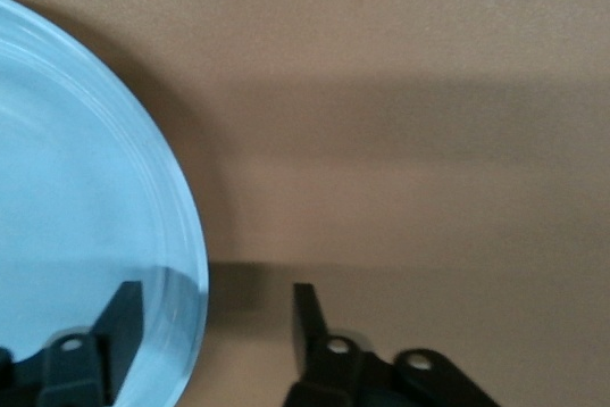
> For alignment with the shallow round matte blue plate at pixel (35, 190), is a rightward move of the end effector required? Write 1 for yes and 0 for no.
0
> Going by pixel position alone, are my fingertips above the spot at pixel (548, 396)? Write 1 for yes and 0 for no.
1
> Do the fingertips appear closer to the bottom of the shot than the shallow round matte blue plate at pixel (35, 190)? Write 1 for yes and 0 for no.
1
